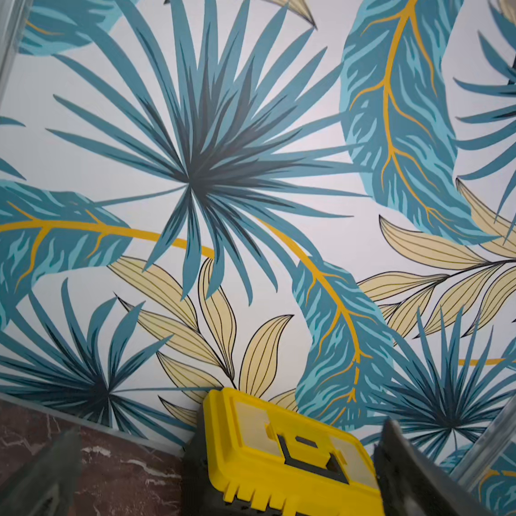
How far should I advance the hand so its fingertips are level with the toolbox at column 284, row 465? Approx. 22.3 cm.
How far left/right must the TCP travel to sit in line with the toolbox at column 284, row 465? 8.9 cm to the right.
